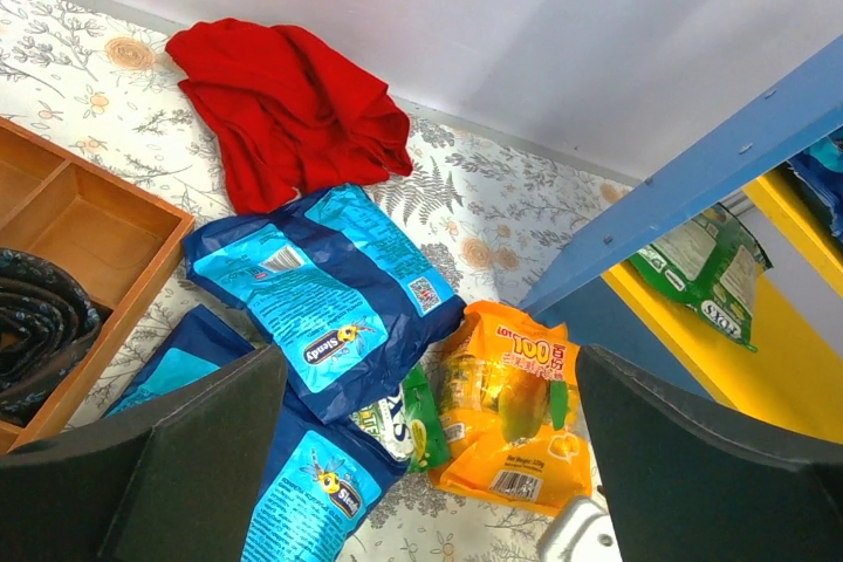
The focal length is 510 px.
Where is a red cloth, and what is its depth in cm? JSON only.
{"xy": [305, 120], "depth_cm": 46.5}
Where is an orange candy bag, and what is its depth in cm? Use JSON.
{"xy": [512, 412], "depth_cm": 41.8}
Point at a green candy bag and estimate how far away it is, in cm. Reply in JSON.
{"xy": [705, 262], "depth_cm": 45.5}
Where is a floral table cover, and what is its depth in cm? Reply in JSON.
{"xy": [56, 64], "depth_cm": 42.5}
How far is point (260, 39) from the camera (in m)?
0.454
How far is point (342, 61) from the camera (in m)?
0.475
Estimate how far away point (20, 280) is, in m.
0.297
